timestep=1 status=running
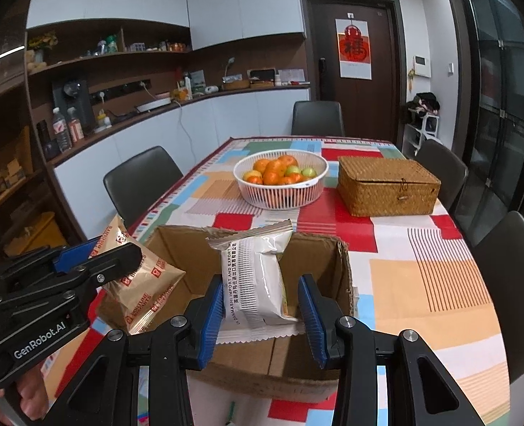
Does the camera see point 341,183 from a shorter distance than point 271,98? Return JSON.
{"answer": true}
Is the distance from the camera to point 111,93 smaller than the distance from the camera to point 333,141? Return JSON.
{"answer": false}
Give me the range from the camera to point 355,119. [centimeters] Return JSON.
{"answer_cm": 205.0}
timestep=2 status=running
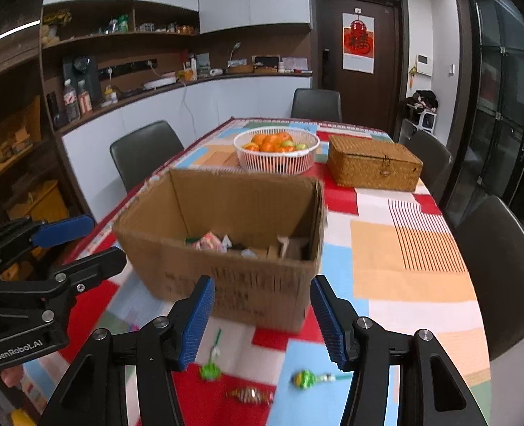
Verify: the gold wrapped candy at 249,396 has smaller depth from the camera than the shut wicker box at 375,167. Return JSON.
{"answer": true}
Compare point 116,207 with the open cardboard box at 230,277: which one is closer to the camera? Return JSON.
{"answer": "open cardboard box at 230,277"}
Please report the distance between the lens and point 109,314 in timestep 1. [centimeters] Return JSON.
{"answer_cm": 16.5}
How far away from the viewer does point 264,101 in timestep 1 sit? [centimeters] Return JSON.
{"answer_cm": 175.3}
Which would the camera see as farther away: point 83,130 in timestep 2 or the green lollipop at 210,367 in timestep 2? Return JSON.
{"answer": "point 83,130 in timestep 2"}
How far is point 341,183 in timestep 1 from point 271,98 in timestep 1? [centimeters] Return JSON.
{"answer_cm": 150.6}
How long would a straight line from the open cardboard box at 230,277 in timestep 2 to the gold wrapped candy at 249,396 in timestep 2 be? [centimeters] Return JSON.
{"answer_cm": 14.3}
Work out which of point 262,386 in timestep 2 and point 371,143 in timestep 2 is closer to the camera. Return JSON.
{"answer": "point 262,386 in timestep 2"}
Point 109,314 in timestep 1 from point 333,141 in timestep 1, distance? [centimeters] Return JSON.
{"answer_cm": 103.6}
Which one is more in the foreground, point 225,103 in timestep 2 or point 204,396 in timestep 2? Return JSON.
{"answer": "point 204,396 in timestep 2"}
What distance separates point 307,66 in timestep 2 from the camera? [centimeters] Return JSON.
{"answer_cm": 173.2}
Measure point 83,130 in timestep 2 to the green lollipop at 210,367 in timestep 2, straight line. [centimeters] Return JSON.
{"answer_cm": 109.7}
